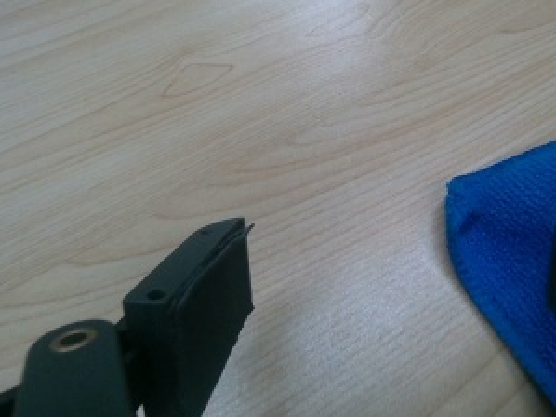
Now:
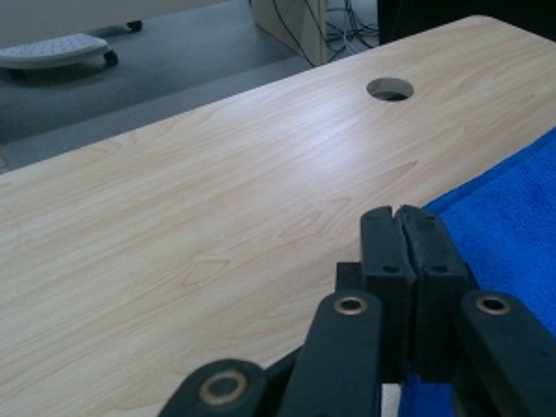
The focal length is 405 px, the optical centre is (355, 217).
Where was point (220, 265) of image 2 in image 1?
[220, 70]
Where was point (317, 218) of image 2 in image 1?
[363, 14]
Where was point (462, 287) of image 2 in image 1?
on the gripper
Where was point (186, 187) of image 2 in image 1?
out of view
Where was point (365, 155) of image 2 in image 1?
out of view
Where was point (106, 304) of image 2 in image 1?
[49, 118]
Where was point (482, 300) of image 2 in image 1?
on the gripper
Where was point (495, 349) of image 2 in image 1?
on the gripper
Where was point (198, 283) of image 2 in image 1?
[187, 95]
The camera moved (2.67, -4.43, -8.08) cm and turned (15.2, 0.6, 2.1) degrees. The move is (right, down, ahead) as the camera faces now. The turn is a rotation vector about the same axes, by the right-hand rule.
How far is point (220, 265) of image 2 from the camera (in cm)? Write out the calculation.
Same point in image 1: (220, 70)
Lens distortion: small
With the camera's turn undone = (220, 70) rotated by (-15.2, -0.6, -2.1) degrees = (220, 188)
Disparity in y = 188 - 265 = -77 px
Pixels from centre = 188 - 217 = -29 px
Depth = (focal length * move down - pixels from centre * move ahead) / disparity = (405 * (-4.43) - (-29) * (-8.08)) / (-77) = (-1794.15 - 234.32) / (-77) = -2028.47 / (-77) = 26.3 cm
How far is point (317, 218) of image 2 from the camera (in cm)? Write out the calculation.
Same point in image 1: (363, 14)
Lens distortion: small
With the camera's turn undone = (363, 14) rotated by (-15.2, -0.6, -2.1) degrees = (353, 135)
Disparity in y = 135 - 218 = -83 px
Pixels from centre = 135 - 217 = -82 px
Depth = (focal length * move down - pixels from centre * move ahead) / disparity = (405 * (-4.43) - (-82) * (-8.08)) / (-83) = (-1794.15 - 662.56) / (-83) = -2456.71 / (-83) = 29.6 cm
